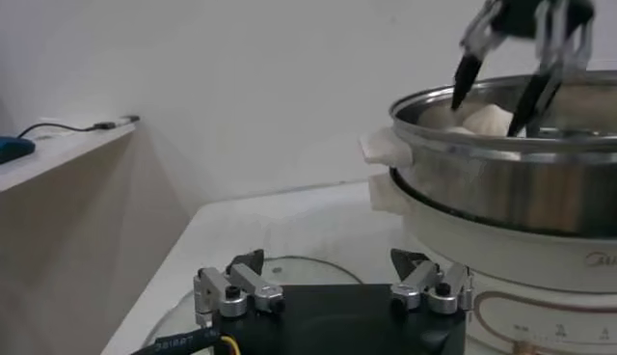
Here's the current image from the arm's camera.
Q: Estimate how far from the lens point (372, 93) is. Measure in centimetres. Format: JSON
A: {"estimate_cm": 64.9}
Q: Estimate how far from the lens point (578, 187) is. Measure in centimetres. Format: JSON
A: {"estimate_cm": 20.8}
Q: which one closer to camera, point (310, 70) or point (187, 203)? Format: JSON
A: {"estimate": "point (310, 70)"}
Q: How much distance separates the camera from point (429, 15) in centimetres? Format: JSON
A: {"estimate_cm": 59.3}
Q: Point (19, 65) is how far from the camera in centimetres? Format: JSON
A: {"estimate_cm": 61.8}
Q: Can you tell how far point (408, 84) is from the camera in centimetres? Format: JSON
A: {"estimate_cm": 64.3}
